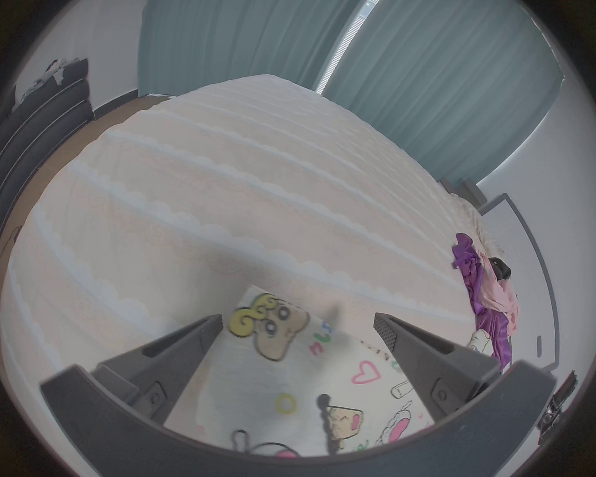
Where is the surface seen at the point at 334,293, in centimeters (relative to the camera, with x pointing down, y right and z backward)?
(4.8, 3.2, -13.4)

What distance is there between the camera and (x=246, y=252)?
0.123 m

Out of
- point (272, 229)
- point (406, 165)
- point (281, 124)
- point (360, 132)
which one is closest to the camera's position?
point (272, 229)

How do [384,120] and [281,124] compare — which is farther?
[384,120]

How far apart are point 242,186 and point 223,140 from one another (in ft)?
0.303

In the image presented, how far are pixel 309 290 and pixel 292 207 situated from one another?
0.279 ft

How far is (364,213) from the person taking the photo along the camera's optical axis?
0.217 metres

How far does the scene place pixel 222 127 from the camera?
198 millimetres

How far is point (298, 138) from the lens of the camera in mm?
260

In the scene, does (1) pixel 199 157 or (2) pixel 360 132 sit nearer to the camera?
(1) pixel 199 157

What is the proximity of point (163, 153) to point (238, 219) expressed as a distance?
0.129 meters

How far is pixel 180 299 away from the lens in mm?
87

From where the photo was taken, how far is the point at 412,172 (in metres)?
0.542

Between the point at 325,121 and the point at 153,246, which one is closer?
the point at 153,246

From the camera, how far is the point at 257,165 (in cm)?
18.0

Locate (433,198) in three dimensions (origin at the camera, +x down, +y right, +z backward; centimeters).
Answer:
(-16.0, 53.8, -50.8)

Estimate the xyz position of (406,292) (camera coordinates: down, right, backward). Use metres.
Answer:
(0.068, 0.137, -0.173)

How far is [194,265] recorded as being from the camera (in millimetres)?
102

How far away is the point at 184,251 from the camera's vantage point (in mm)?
104

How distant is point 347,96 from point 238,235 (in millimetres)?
1250

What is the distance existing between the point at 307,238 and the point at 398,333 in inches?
4.26

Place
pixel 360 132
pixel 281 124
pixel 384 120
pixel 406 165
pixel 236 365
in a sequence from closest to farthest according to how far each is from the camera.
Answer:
pixel 236 365 < pixel 281 124 < pixel 360 132 < pixel 406 165 < pixel 384 120

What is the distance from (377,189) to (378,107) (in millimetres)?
1088
